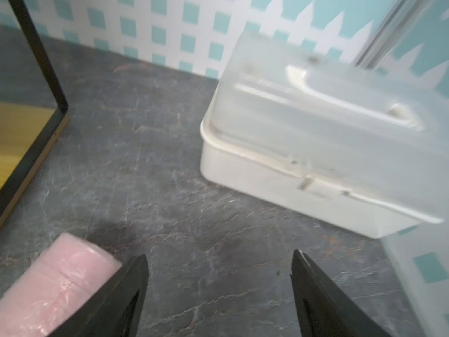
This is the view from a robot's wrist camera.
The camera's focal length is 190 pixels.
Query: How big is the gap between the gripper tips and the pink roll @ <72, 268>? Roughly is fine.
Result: approx 11 centimetres
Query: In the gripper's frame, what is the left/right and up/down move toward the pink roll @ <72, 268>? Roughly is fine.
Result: left 10 centimetres, down 3 centimetres
